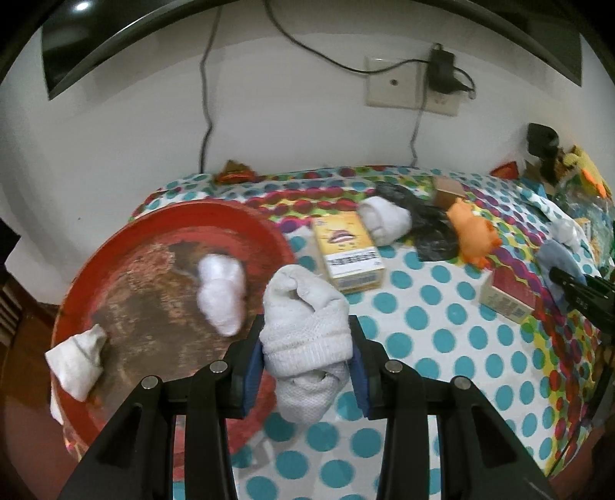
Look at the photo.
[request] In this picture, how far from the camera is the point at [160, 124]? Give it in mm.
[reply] Around 303 mm
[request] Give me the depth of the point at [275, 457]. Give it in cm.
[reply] Around 13.0 cm
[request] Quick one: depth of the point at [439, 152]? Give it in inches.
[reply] Around 14.1 in
